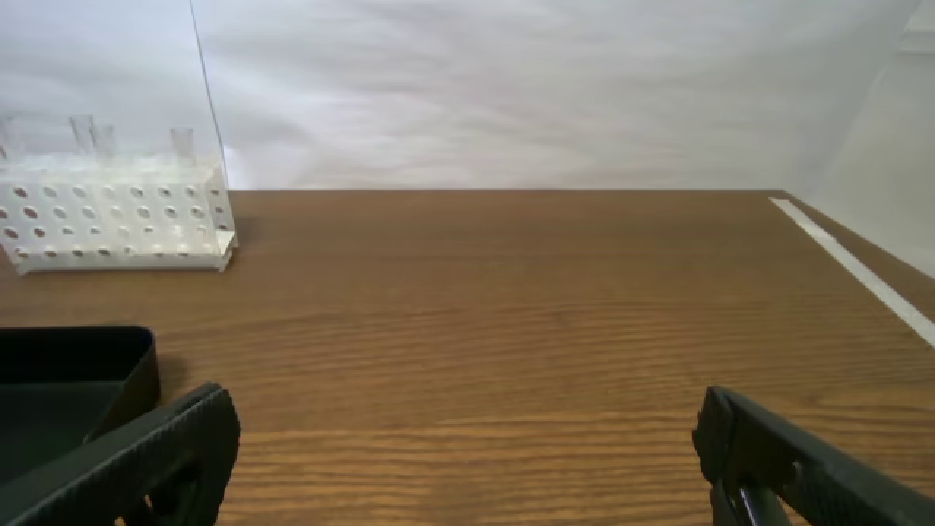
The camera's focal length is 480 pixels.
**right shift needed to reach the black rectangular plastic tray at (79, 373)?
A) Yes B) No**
B

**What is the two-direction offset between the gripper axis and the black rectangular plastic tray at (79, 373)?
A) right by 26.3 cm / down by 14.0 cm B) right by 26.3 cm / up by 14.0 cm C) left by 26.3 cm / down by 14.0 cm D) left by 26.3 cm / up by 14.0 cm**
C

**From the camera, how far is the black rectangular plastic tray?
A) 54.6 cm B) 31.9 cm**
B

